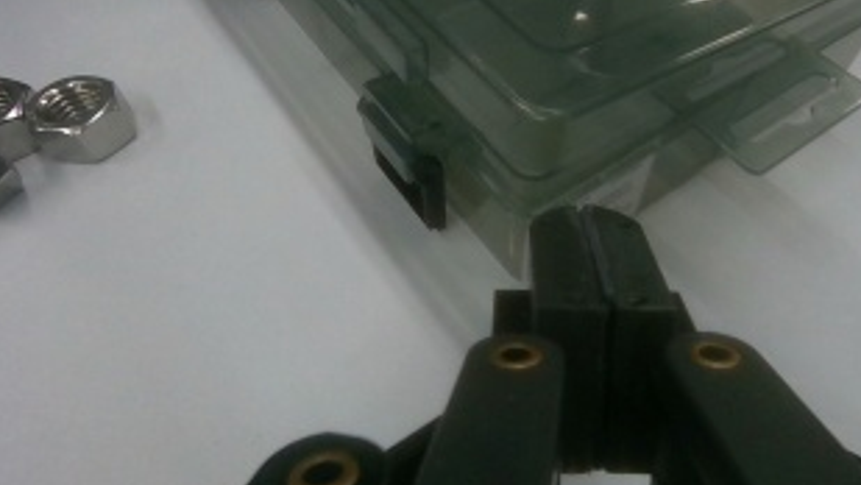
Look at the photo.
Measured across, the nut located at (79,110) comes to 2.3 cm.
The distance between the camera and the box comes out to 10.9 cm.
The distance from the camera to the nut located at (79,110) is 15.5 cm.
